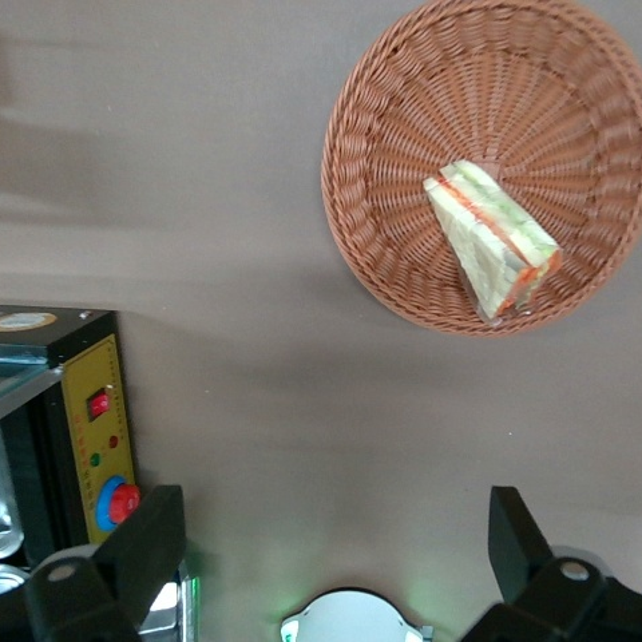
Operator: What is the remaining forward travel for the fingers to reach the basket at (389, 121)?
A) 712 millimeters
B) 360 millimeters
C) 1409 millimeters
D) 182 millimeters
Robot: B
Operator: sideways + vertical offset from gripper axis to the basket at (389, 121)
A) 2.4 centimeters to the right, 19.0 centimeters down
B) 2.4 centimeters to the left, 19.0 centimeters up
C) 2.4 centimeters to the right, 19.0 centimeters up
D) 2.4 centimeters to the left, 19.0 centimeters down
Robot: C
